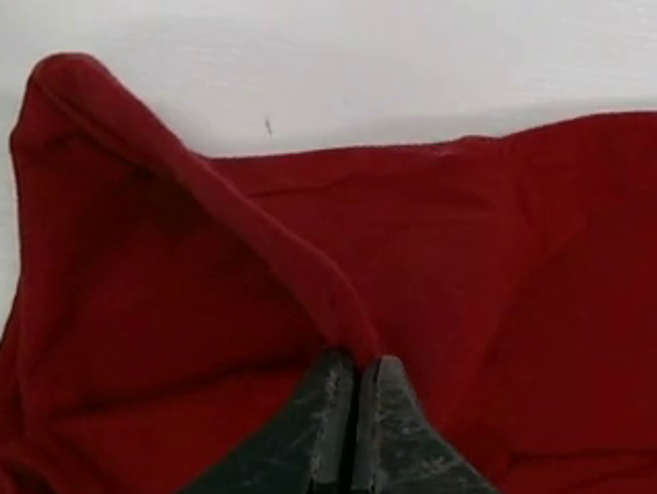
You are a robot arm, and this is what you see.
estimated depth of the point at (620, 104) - 13 inches
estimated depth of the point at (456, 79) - 13 inches
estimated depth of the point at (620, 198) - 13 inches
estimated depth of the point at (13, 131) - 13 inches
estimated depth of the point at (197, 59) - 13 inches
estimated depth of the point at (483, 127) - 13 inches
